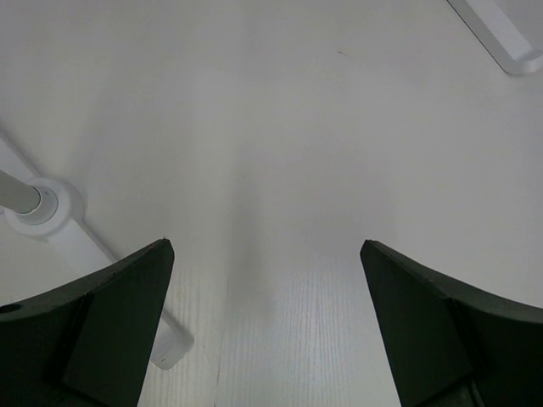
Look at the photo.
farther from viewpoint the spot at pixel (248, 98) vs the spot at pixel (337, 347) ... the spot at pixel (248, 98)
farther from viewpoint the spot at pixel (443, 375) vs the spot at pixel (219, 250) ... the spot at pixel (219, 250)
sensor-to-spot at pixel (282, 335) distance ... 31 cm
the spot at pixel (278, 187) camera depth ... 34 cm
